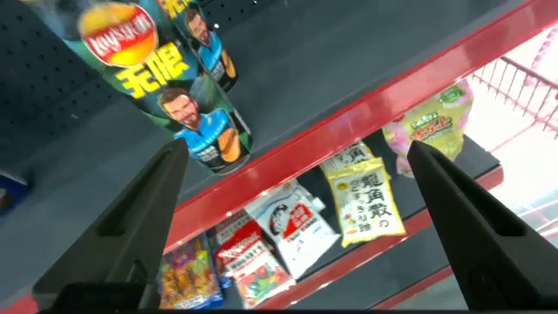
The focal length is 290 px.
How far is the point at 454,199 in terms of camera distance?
0.091 m

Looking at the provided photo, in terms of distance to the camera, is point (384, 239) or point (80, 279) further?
point (384, 239)

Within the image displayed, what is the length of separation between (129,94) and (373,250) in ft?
1.882

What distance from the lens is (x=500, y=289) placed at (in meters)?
0.074

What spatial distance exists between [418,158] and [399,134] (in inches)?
19.42

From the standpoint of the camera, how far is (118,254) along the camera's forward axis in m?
0.074

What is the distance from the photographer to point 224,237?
2.379ft

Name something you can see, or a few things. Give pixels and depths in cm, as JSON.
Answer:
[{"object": "green can", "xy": [166, 78], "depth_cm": 20.9}]

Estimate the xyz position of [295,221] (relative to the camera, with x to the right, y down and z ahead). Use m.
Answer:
(0.037, 0.131, 0.661)

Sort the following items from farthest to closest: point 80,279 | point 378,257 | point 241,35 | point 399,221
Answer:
point 378,257 > point 399,221 > point 241,35 > point 80,279

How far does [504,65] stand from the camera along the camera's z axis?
530 mm

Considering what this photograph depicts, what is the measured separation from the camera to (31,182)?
46.0cm

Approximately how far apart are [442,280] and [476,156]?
0.517 meters

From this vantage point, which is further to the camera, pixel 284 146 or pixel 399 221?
pixel 399 221

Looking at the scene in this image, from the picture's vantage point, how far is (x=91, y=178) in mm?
397

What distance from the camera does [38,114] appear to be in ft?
1.576

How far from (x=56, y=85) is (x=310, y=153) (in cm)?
43.7

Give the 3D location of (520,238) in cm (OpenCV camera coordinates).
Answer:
(6.4, 2.0, 7.6)
